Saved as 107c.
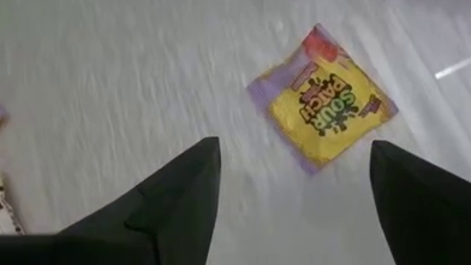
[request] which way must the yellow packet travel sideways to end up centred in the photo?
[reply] left
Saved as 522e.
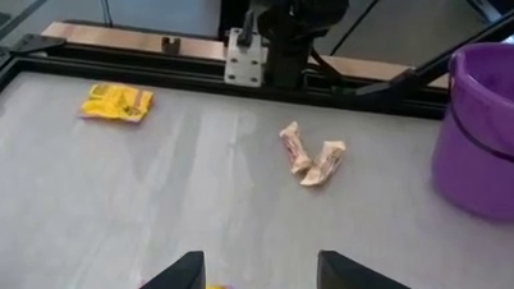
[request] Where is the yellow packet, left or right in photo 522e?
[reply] left
